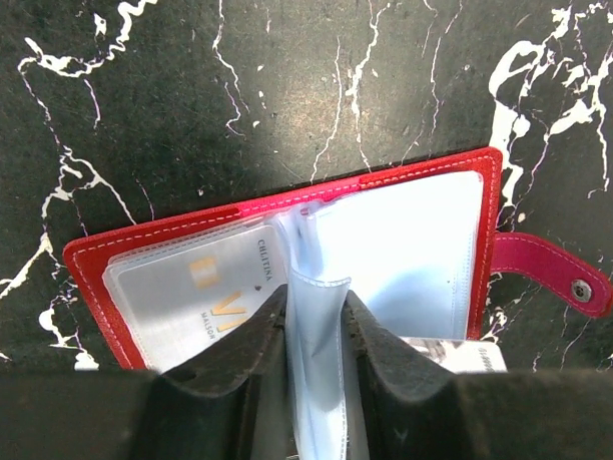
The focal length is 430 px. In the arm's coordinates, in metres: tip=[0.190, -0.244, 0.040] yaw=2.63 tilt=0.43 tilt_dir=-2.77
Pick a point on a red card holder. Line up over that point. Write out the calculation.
Red card holder: pixel (515, 253)
Where the gripper would land: (315, 296)
Gap right in the picture ~ 0.096 m
Gap up in the picture ~ -0.010 m (measured in the arm's xy plane; from this camera angle, the point appears above the landing spot)
Picture right, in the arm's axes = (cos(yaw), sin(yaw)) = (cos(2.63), sin(2.63)) = (-0.872, 0.490)
Picture up, in the arm's axes = (-sin(yaw), cos(yaw)) = (-0.490, -0.872)
Move = gap right * picture right + gap up * picture up = 0.096 * (-0.872, 0.490) + (-0.010) * (-0.490, -0.872) = (-0.079, 0.056) m
New position = tip + move = (0.190, -0.244) + (-0.079, 0.056) = (0.111, -0.188) m
Length of the move = sqrt((-0.079)**2 + 0.056**2) = 0.097 m
Lined up already (within 0.02 m)? 0.097 >= 0.02, so no
